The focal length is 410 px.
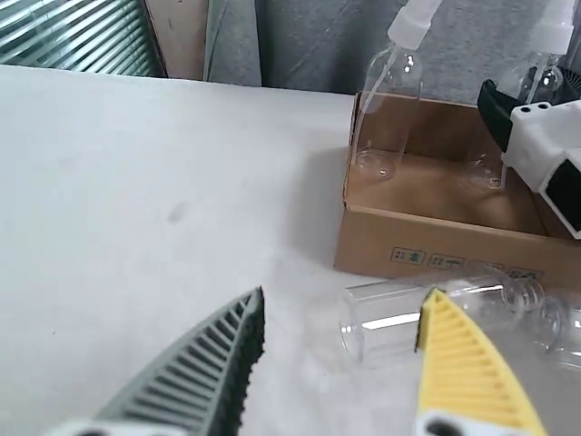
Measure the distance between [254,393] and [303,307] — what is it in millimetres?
63

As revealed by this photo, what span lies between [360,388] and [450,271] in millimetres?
102

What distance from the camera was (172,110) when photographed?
1.477 ft

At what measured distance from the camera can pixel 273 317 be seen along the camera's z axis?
27.1 centimetres

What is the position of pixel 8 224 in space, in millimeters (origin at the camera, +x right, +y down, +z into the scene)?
(-225, 5, 326)

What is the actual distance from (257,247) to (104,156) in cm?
18.8

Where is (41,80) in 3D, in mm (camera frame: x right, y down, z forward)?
(-312, -172, 511)

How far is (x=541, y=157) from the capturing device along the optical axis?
255 millimetres

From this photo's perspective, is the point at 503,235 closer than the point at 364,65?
Yes

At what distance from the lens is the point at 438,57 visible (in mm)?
470

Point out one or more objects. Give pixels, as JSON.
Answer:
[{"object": "uncapped bottle", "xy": [390, 314]}]

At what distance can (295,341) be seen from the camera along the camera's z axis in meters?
0.257

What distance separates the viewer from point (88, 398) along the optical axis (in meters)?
0.225

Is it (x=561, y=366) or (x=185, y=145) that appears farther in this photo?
(x=185, y=145)

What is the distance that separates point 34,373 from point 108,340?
0.042 metres

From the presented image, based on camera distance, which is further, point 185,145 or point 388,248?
point 185,145

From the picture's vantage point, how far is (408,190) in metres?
0.380

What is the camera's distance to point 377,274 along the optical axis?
0.294m
